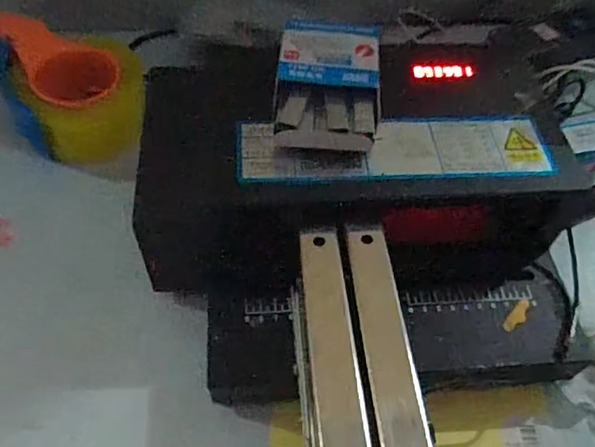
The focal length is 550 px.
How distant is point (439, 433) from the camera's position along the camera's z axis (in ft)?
1.241

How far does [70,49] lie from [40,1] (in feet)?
0.674

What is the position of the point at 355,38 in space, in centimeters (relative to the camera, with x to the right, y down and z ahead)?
(4.1, -13.1, 38.8)

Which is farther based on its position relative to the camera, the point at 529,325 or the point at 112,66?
the point at 112,66

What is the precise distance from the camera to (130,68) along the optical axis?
0.507 metres

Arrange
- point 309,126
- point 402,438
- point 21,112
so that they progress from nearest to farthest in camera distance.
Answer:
point 402,438, point 309,126, point 21,112

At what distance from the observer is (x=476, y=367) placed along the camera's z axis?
1.251 feet

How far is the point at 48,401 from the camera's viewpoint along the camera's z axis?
387 millimetres

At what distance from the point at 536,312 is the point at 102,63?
1.382 feet

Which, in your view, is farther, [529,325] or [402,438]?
[529,325]

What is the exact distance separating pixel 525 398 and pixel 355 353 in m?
0.170

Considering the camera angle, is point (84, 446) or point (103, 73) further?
point (103, 73)

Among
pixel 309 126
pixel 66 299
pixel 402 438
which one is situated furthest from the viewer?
pixel 66 299

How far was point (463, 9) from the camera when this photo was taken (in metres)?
0.632

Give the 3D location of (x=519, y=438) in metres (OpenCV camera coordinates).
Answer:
(0.155, 0.150, 0.382)

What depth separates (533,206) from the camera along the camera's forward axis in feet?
1.337

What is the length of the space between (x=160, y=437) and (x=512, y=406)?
247mm

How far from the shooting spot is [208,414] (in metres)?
0.381

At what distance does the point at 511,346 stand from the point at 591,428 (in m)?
0.083

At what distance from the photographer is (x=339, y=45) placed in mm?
383

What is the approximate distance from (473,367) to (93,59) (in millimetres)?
417

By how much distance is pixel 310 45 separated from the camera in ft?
1.247

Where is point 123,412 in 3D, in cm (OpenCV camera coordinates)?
(-12.1, 13.2, 38.4)
